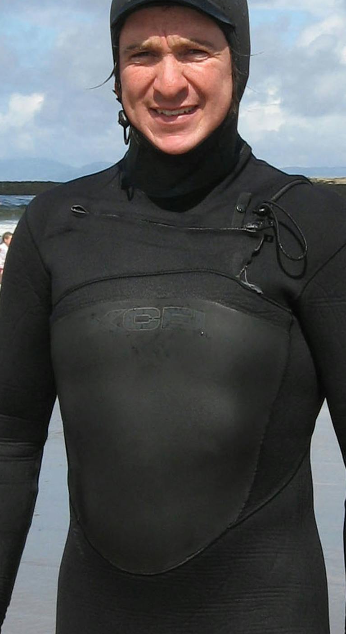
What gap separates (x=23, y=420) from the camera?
2.31m

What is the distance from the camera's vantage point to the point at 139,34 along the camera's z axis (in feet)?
7.22

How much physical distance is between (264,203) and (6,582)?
0.77 meters

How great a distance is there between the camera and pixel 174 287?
7.02 ft

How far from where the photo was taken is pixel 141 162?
2276 millimetres

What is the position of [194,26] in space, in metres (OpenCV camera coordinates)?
(0.03, -0.47, 2.18)

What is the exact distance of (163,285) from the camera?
2148 millimetres

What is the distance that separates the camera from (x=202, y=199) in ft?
7.33

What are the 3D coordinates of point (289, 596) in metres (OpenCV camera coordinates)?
(0.18, 0.44, 2.12)

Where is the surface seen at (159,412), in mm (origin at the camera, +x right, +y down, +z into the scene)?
(-21, 151, 2117)

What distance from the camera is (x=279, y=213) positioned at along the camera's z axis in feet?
7.06

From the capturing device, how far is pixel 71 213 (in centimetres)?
229

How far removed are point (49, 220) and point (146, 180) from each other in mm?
185

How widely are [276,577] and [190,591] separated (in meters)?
0.14

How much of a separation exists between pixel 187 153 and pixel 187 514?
0.59m

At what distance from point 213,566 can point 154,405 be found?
27 centimetres

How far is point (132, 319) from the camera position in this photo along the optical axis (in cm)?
214

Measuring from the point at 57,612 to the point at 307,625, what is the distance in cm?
41
